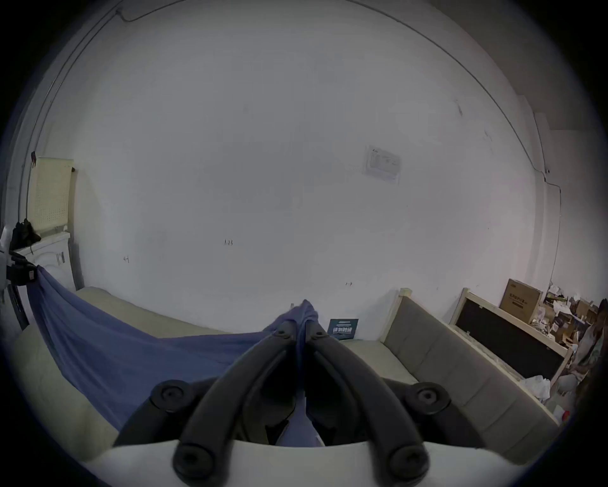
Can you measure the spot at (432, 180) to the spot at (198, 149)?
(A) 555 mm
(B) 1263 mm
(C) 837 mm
B
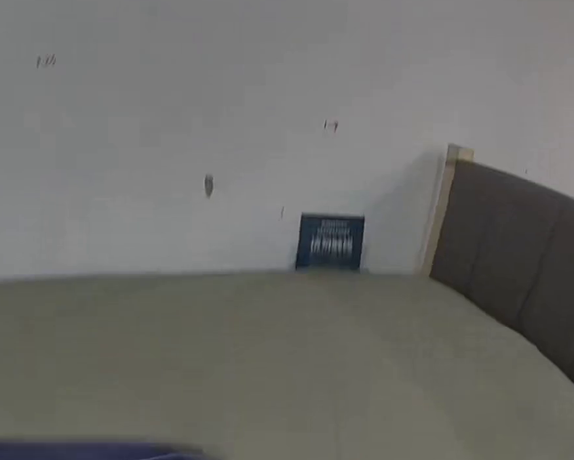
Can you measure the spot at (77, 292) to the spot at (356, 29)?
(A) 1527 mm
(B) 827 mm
B
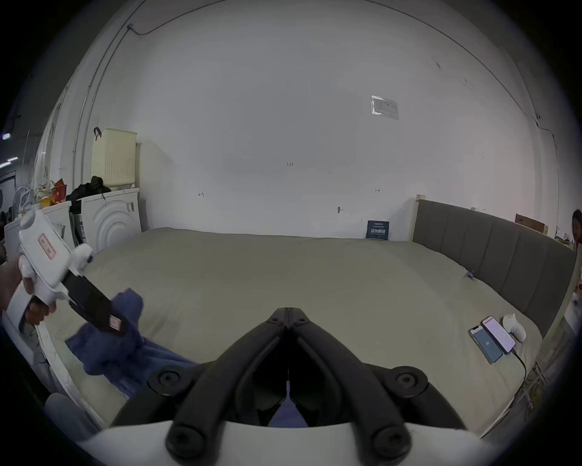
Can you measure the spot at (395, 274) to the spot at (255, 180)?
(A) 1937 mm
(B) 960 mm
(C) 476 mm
B
